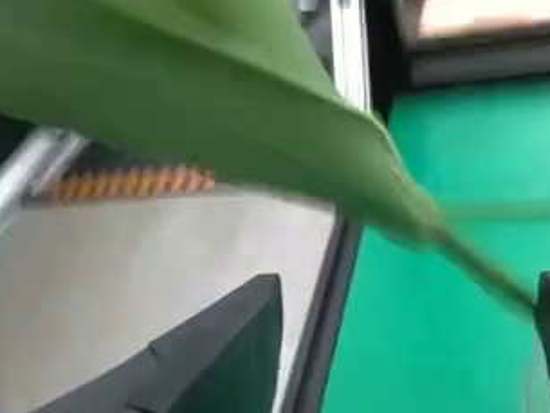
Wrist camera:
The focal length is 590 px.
far object the point at (451,44) vs the point at (165,276)	the point at (165,276)
far object the point at (543,323) vs the point at (437,128)	the point at (437,128)
far object the point at (439,321) vs the point at (451,107)	the point at (451,107)
depth reading for the point at (437,17)	51.9 centimeters
Euclidean distance the point at (437,17) to the point at (451,107)	14.9 centimeters
Distance (the point at (439,321), the point at (437,128))	16.2 centimeters
